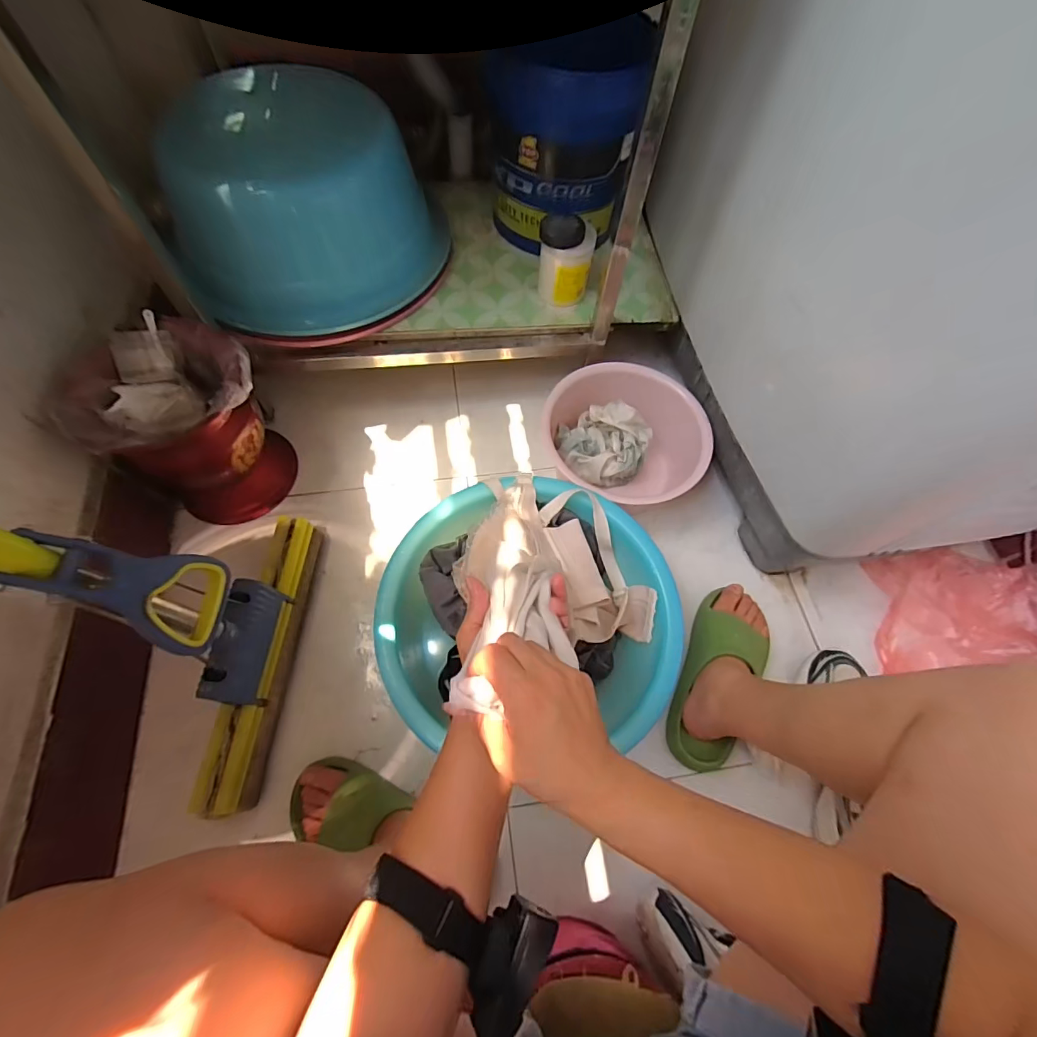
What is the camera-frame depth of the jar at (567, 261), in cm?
74.5
